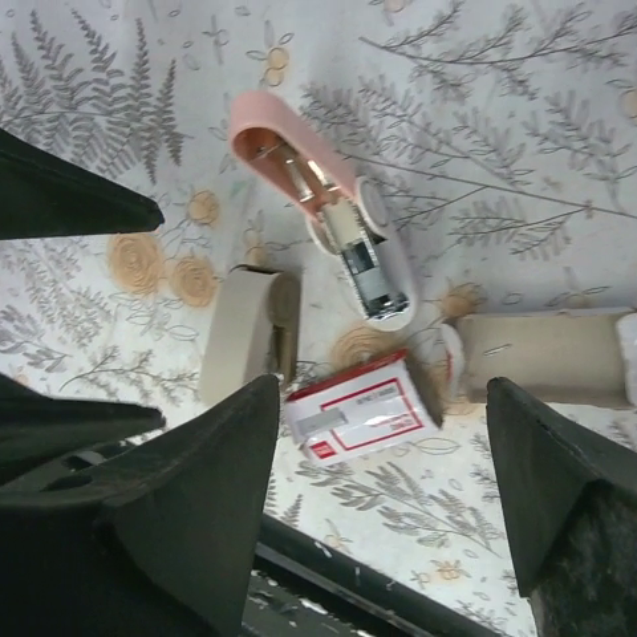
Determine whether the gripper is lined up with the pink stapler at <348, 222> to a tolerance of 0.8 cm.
no
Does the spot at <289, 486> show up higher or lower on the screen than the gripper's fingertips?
lower
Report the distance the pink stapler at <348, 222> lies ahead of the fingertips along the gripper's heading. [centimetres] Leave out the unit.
9.0
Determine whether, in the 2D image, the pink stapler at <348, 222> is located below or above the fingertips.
above
